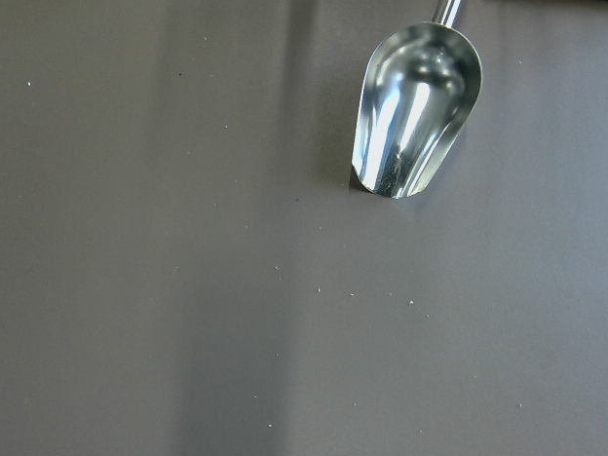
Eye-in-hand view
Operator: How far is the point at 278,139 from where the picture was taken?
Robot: Estimated at 16.7 inches.
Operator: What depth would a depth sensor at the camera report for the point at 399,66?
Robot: Around 15.8 inches.
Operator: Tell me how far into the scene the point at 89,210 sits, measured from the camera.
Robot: Looks like 16.6 inches.
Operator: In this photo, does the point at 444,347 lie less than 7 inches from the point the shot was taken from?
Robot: No
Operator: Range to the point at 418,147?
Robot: Maybe 15.5 inches.
